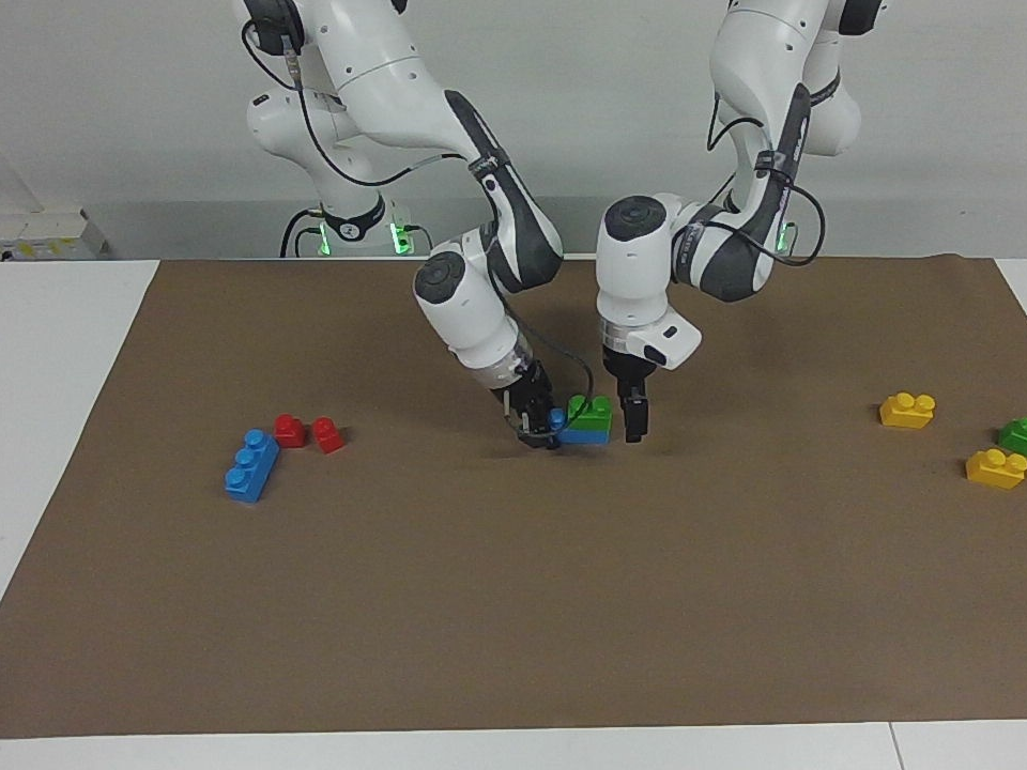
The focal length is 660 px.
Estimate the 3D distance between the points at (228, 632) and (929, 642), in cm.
89.8
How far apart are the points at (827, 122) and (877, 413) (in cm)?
49.0
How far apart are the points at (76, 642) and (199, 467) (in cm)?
26.0
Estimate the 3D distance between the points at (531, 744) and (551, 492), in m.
0.328
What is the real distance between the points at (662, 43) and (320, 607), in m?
1.421
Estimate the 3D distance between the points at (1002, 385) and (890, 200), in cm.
108.0
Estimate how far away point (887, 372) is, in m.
1.095
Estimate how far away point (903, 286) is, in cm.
121.5
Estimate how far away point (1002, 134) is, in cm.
180.7
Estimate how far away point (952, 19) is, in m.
1.551
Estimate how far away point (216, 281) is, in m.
1.191
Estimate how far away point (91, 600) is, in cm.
85.9
